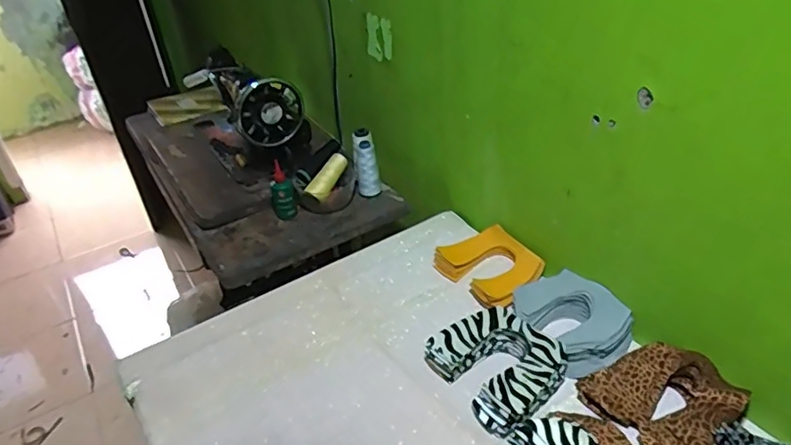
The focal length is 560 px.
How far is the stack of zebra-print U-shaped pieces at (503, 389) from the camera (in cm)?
72.9
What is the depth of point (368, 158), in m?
1.107
